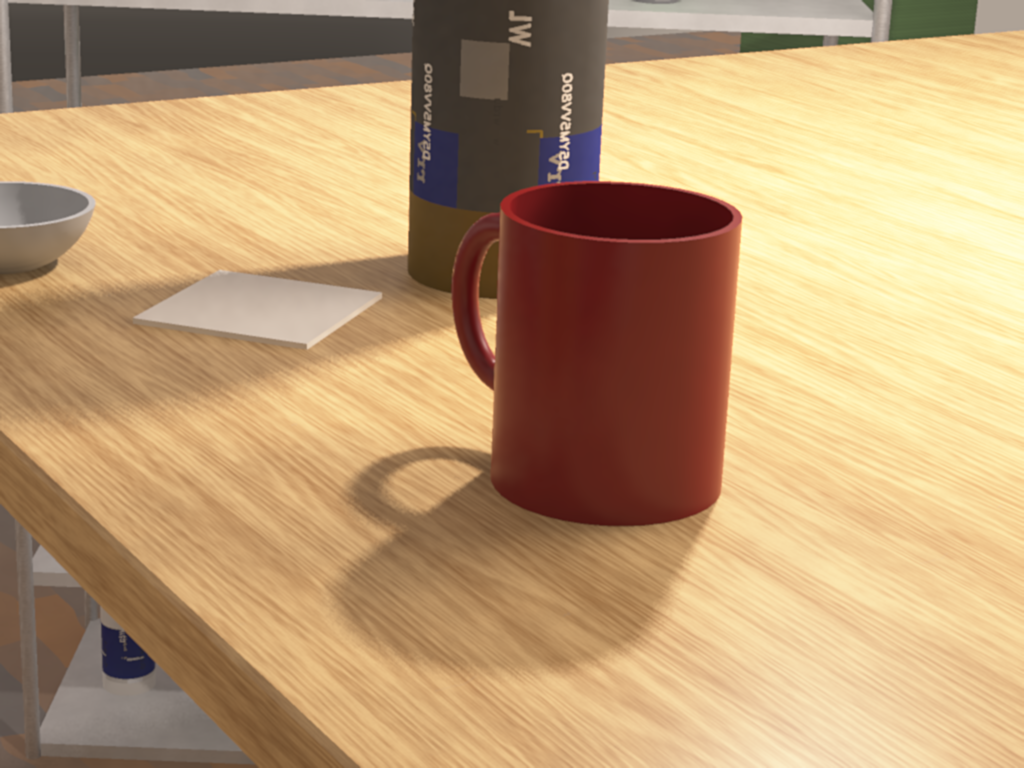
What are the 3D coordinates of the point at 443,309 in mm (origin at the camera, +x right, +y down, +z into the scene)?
(-30, -33, 899)

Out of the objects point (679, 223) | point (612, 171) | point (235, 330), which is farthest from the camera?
point (612, 171)

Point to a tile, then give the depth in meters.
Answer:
[259, 309], 0.880 meters

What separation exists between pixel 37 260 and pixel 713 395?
373mm

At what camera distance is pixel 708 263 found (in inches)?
25.93

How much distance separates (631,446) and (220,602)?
0.480 ft

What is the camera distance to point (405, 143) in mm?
1208

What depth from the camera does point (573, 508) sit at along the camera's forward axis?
678 millimetres

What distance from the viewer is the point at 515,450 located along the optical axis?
686 mm

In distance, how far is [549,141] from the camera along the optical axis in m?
0.897

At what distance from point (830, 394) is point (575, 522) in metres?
0.175

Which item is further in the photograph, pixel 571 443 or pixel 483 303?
pixel 483 303

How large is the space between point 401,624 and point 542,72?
1.158ft

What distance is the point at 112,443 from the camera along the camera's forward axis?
0.732 m

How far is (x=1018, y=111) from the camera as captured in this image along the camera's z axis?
4.493 ft

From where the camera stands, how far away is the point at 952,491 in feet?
2.358

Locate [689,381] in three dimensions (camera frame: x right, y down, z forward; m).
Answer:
(0.058, -0.001, 0.669)

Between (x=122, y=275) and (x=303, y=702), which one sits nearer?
(x=303, y=702)
